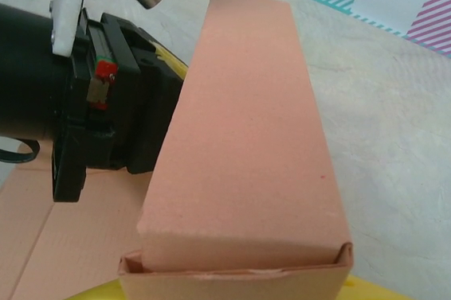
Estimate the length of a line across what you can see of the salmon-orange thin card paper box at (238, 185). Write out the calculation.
Physical span ≈ 4.0 cm
Opposite edges: (158, 159), (346, 222)
Apparent span = √((346 − 158)² + (222 − 159)²) = 198 px
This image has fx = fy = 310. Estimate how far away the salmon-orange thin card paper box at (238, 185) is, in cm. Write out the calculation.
Depth = focal length × physical span ÷ apparent span = 310 × 4.0 ÷ 198 = 6.3 cm
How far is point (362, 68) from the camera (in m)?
0.356
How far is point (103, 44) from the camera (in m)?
0.127
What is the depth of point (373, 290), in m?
0.072
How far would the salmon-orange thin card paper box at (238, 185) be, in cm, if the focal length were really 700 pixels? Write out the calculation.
Depth = focal length × physical span ÷ apparent span = 700 × 4.0 ÷ 198 = 14.1 cm
